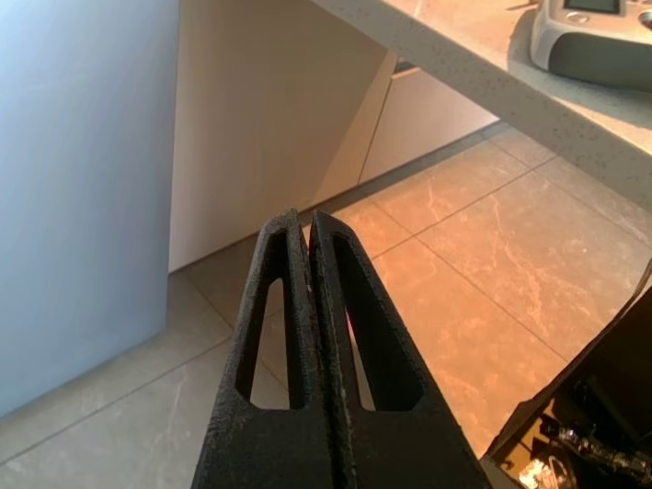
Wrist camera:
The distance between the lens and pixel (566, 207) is 72.6 inches.
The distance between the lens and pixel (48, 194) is 30.6 inches.
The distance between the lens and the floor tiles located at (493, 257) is 63.7 inches.
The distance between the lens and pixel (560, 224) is 70.1 inches.
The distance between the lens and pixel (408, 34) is 22.7 inches.
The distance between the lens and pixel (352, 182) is 60.8 inches.
